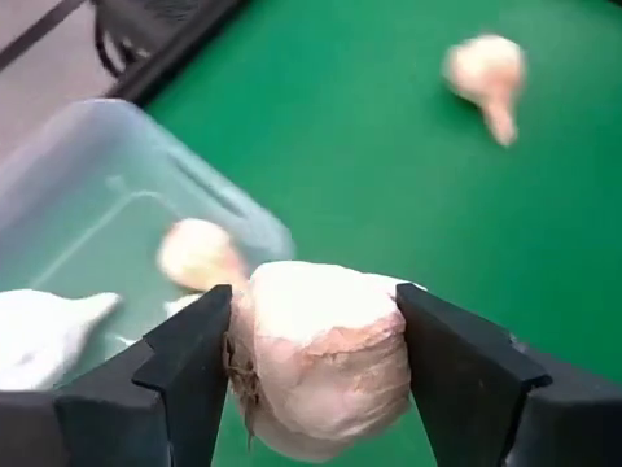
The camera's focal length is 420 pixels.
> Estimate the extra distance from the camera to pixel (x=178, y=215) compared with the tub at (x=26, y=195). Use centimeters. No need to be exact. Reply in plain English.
Depth difference is 7 cm.
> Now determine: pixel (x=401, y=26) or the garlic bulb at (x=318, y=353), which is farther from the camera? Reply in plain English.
The more distant is pixel (x=401, y=26).
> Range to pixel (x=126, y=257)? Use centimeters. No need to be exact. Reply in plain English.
Maybe 26 cm.
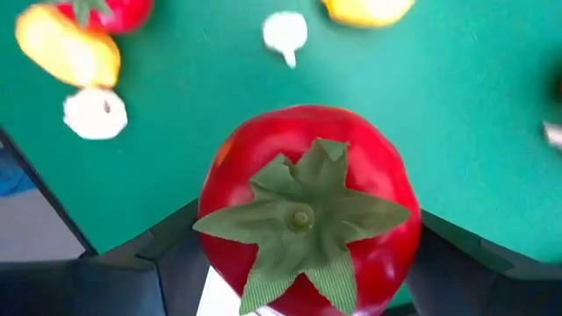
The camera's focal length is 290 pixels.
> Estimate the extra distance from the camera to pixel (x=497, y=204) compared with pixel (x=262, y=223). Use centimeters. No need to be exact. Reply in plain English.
Depth difference is 24 cm.
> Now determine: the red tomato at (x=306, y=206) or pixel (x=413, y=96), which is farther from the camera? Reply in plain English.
The more distant is pixel (x=413, y=96).
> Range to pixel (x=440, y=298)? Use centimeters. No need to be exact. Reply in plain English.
Maybe 8 cm.
